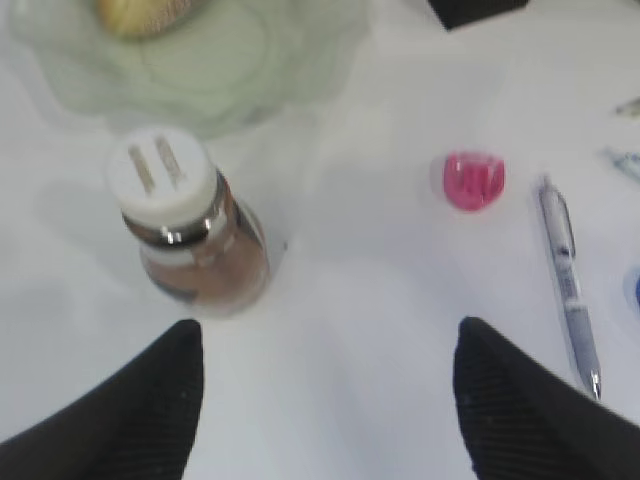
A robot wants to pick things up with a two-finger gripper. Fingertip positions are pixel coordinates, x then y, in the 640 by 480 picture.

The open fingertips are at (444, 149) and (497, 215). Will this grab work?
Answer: Yes

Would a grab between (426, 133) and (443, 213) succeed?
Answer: No

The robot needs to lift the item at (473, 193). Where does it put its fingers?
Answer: [[426, 180], [513, 187]]

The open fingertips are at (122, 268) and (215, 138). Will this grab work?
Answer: Yes

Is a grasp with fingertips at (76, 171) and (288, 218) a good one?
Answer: Yes

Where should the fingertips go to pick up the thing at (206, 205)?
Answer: [[109, 257], [253, 183]]

